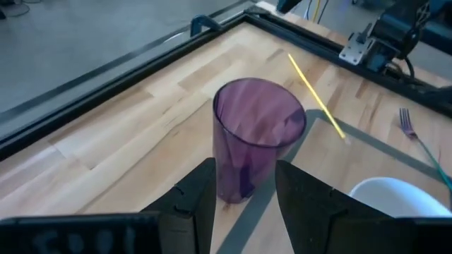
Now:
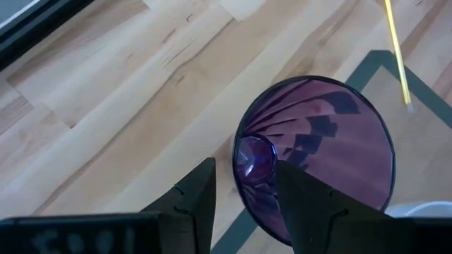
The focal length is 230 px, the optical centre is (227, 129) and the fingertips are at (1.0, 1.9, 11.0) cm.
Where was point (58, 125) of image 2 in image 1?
[81, 168]
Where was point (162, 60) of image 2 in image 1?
[162, 123]
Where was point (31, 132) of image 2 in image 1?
[58, 175]
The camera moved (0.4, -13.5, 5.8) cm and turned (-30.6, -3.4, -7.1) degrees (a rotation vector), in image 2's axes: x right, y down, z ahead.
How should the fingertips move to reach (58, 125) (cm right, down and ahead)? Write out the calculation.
Match in image 1: (81, 168)
Lens distortion: small
Without the rotation = (81, 168) rotated by (30.6, 3.4, 7.1) degrees = (94, 23)
Disparity in y = 23 - 125 = -102 px
Pixels from centre = 23 - 129 = -106 px
Depth = (focal length × move down - pixels from centre × move ahead) / disparity = (230 × (-13.5) - (-106) × 5.8) / (-102) = (-3105 - (-614.8)) / (-102) = -2490.2 / (-102) = 24.4 cm
Right of the camera ≈ -18.2 cm
Down from the camera ≈ -0.4 cm
From the fingertips = (right, down, depth) - fingertips = (-18.2, -0.4, 24.4) - (1.0, 1.9, 11.0) = (-19.2, -2.3, 13.4) cm
Between the fingers? no
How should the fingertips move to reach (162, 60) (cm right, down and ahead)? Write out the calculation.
Match in image 1: (162, 123)
Lens distortion: small
Without the rotation = (162, 123) rotated by (30.6, 3.4, 7.1) degrees = (176, -23)
Disparity in y = -23 - 60 = -83 px
Pixels from centre = -23 - 129 = -152 px
Depth = (focal length × move down - pixels from centre × move ahead) / disparity = (230 × (-13.5) - (-152) × 5.8) / (-83) = (-3105 - (-881.6)) / (-83) = -2223.4 / (-83) = 26.8 cm
Right of the camera ≈ -7.7 cm
Down from the camera ≈ -8.0 cm
From the fingertips = (right, down, depth) - fingertips = (-7.7, -8.0, 26.8) - (1.0, 1.9, 11.0) = (-8.7, -9.9, 15.8) cm
Between the fingers? no
